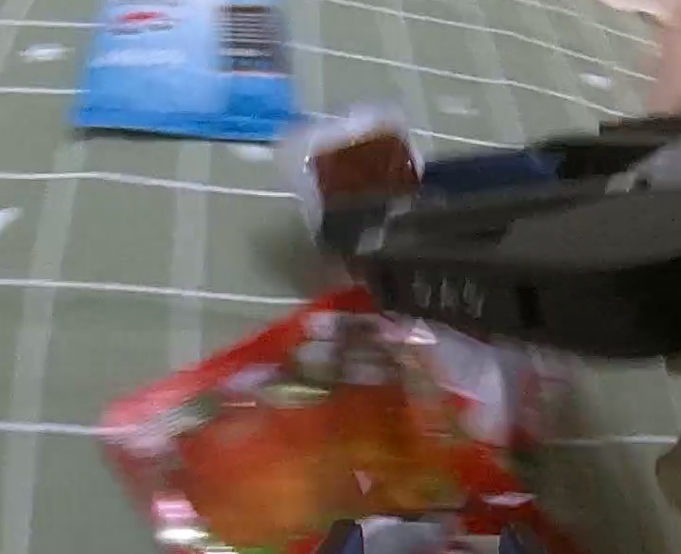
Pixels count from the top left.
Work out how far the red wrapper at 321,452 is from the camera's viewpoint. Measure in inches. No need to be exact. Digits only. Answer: 8
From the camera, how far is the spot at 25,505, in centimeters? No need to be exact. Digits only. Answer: 18
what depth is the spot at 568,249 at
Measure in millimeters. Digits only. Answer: 118
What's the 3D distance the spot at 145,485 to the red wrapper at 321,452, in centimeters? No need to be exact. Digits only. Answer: 5
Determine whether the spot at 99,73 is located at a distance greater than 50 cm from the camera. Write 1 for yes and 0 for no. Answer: 0
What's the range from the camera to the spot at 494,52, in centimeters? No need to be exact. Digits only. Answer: 37
